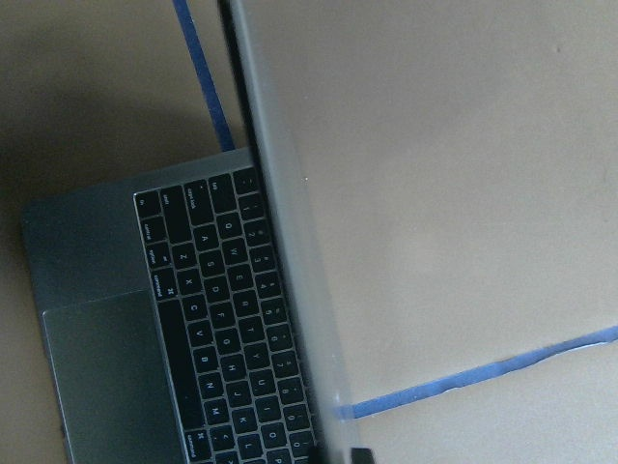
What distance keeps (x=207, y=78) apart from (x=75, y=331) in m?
0.214

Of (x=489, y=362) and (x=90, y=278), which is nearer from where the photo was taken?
(x=489, y=362)

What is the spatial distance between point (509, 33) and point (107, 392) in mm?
390

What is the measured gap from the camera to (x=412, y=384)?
0.317m

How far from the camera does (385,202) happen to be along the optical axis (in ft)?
1.052

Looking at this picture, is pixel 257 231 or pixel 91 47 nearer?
pixel 257 231

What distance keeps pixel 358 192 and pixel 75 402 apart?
0.264m

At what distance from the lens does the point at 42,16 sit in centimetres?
34.9

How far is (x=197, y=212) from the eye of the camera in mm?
327

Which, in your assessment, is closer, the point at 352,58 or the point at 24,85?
the point at 352,58

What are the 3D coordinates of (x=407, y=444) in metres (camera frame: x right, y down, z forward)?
(0.069, 0.148, 0.317)

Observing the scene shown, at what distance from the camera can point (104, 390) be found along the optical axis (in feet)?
1.101

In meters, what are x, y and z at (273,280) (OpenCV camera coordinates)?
(-0.025, 0.033, 0.320)

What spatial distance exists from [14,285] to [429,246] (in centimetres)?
31.7

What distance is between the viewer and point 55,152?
1.138ft

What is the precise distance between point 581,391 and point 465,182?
0.536 ft

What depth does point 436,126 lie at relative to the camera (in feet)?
1.042

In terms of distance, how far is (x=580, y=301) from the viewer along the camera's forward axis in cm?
30.6

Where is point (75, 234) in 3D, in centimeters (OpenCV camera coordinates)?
(-17.7, 0.0, 34.0)

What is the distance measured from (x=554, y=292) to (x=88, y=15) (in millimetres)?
400

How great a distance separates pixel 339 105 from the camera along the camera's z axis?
1.066 feet
